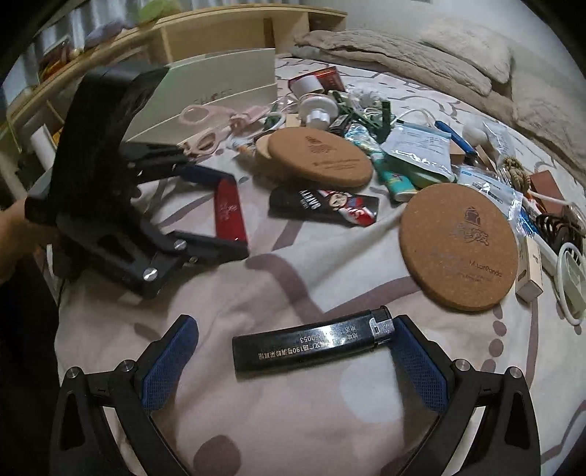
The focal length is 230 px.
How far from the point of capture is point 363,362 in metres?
0.096

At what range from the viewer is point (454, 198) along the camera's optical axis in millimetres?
133

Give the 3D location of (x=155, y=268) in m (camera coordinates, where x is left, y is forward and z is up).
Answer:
(0.071, 0.099, -0.008)

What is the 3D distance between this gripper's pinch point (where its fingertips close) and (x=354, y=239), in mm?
58

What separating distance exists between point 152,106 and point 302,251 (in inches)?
10.68

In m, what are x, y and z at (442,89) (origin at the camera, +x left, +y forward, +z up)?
(-0.479, 0.468, 0.528)

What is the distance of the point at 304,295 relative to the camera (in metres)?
0.119

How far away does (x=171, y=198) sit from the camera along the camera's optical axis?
0.188 meters

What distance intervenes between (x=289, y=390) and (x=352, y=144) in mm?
217

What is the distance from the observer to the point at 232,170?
212 millimetres

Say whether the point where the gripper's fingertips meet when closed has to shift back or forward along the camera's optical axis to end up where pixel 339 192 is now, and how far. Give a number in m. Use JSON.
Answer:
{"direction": "forward", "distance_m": 0.027}

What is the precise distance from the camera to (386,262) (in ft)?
0.424

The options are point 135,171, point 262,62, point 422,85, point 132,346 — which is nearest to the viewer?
point 132,346

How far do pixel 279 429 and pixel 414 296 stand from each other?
0.100 meters

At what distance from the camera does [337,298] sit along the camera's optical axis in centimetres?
11.8

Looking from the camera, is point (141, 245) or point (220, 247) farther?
point (220, 247)

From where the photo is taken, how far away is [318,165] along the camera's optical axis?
16.2 cm

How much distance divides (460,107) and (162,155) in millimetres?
651

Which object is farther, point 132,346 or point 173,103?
point 173,103

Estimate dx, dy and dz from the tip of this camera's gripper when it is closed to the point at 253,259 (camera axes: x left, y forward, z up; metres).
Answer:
(0.025, 0.003, 0.032)

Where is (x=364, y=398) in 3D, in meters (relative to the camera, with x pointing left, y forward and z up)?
(-0.032, 0.084, -0.067)

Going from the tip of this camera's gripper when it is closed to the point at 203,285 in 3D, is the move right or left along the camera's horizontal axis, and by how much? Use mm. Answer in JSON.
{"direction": "left", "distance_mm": 54}

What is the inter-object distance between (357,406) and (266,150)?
188mm

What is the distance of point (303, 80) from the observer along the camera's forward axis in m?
0.265

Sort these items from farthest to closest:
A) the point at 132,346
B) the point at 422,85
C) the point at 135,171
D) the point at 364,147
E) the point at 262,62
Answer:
the point at 422,85
the point at 262,62
the point at 364,147
the point at 135,171
the point at 132,346

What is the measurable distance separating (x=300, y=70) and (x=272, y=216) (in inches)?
28.30

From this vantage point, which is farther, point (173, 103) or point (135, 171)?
point (173, 103)
